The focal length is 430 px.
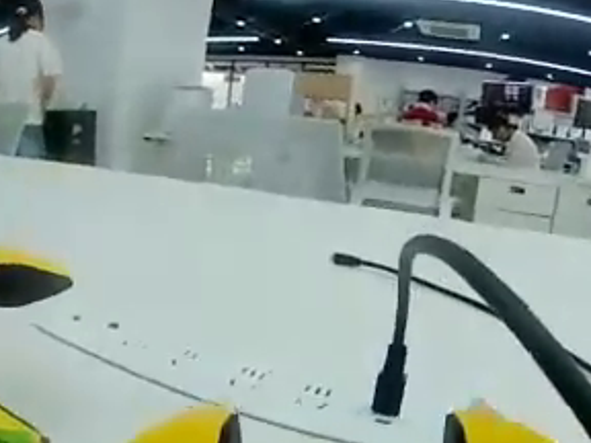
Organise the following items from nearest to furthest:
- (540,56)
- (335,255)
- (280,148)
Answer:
(335,255) < (280,148) < (540,56)

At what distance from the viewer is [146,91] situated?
9.009ft

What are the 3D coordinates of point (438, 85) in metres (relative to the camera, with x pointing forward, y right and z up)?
(4.797, 1.684, 1.630)

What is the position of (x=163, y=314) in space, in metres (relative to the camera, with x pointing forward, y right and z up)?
(0.327, -0.105, -0.074)

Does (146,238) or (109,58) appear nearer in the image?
(146,238)

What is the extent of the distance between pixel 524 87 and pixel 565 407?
4844 millimetres

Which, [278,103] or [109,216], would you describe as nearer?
[109,216]

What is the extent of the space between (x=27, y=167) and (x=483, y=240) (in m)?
1.035

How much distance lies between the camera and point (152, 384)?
238 mm

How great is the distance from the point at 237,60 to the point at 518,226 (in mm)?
4257

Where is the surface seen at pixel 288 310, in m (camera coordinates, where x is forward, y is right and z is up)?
(0.356, -0.007, -0.074)

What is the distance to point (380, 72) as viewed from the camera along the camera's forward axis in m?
4.913

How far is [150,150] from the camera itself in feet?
9.447

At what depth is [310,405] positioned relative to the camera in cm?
23.3

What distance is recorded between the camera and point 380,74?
16.136 feet

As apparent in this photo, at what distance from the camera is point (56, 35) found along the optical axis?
8.350 ft

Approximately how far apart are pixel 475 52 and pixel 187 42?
3.369 meters

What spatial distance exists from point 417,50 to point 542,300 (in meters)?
4.954

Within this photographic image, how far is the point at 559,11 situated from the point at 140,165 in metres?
4.644

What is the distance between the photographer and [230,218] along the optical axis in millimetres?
642

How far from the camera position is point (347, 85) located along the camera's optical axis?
9.456ft

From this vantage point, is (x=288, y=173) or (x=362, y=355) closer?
(x=362, y=355)

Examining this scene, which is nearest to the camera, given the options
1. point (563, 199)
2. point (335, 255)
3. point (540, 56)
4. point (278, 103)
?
point (335, 255)
